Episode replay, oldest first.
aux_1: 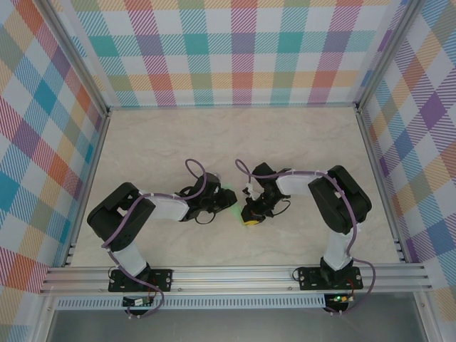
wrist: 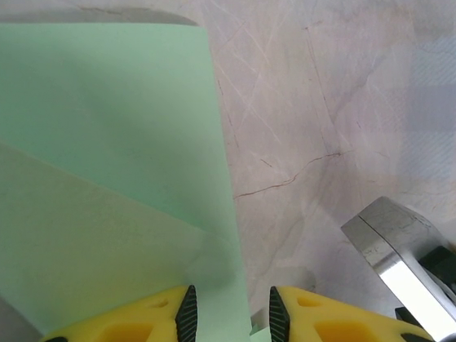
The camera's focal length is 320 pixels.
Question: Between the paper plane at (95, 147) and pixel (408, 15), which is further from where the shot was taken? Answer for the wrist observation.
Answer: pixel (408, 15)

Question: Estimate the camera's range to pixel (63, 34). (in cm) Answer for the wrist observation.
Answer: 6.7

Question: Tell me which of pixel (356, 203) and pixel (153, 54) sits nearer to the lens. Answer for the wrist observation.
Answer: pixel (153, 54)

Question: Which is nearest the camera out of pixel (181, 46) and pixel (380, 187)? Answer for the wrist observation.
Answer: pixel (181, 46)

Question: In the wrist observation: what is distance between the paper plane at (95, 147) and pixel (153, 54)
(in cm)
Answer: 2.8

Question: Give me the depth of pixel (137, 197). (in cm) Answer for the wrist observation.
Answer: 8.1

